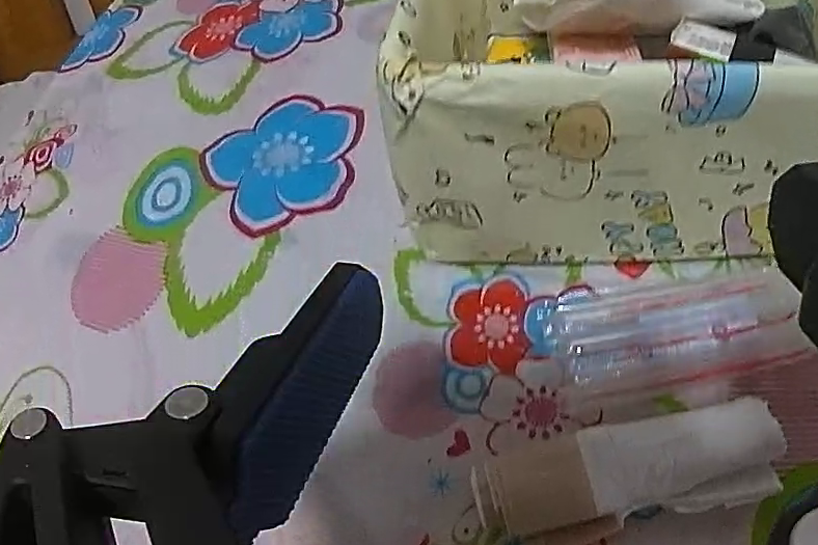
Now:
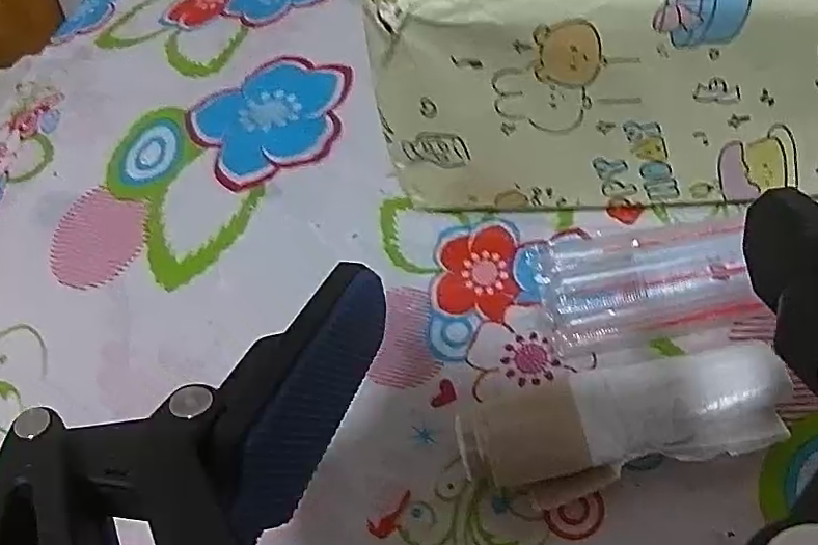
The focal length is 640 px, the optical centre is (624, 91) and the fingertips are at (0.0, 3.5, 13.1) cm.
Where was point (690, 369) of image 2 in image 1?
[692, 423]
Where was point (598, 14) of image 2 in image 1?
[608, 96]
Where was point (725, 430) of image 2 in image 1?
[722, 483]
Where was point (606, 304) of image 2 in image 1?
[612, 363]
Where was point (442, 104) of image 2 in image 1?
[456, 175]
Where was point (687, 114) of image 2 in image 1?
[693, 183]
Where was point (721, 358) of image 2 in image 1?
[722, 413]
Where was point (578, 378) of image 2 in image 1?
[585, 432]
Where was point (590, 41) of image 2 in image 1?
[599, 121]
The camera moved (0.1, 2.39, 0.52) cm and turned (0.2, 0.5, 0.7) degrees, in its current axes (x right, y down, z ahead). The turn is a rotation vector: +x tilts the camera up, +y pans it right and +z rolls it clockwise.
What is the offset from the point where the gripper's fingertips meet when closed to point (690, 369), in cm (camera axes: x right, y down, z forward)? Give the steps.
Same point in image 1: (692, 423)
Lens distortion: too large to triangulate
Estimated depth ≈ 17.2 cm
Right of the camera ≈ 1.9 cm
Down from the camera ≈ 8.0 cm
Offset = (right, down, depth) - fingertips = (1.9, 8.0, 17.2) - (0.0, 3.5, 13.1) = (1.9, 4.5, 4.1) cm
Would the fingertips close on that exact spot? no
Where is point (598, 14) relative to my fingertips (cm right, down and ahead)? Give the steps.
Same point in image 1: (608, 96)
Lens distortion: small
Corrected for the turn = (608, 96) rotated by (-0.2, -0.5, -0.7) degrees = (602, 98)
Parallax in y = 98 - 14 = 84 px
Pixels from centre = 98 - 91 = 7 px
Depth = (focal length · move down - pixels from centre · move ahead) / parallax = (640 · 2.39 - 7 · 0.52) / 84 = (1529.6 - 3.64) / 84 = 1525.96 / 84 = 18.2 cm
Right of the camera = (x - centre x) · depth / focal length = (598 - 624) · 18.2 / 640 = -0.7 cm
Down from the camera = (y - centre y) · depth / focal length = (14 - 91) · 18.2 / 640 = -2.2 cm
Offset = (right, down, depth) - fingertips = (-0.7, -2.2, 18.2) - (0.0, 3.5, 13.1) = (-0.7, -5.7, 5.1) cm
Would the fingertips close on that exact spot? no
